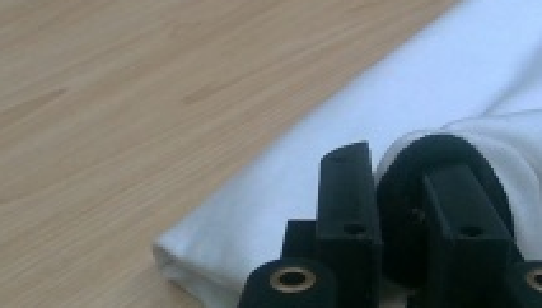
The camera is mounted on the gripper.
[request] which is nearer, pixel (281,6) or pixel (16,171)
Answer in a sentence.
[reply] In the comparison between pixel (281,6) and pixel (16,171), the closer to the camera is pixel (16,171).
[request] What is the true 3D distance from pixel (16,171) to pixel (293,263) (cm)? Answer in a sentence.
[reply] The direct distance between pixel (16,171) and pixel (293,263) works out to 20.5 cm.
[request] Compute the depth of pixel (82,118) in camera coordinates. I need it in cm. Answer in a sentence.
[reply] The distance from the camera to pixel (82,118) comes out to 26.9 cm.
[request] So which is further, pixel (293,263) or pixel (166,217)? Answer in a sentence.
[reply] Of pixel (293,263) and pixel (166,217), the camera is farther from pixel (166,217).
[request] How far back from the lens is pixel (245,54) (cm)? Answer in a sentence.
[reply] In camera coordinates, pixel (245,54) has a depth of 29.8 cm.
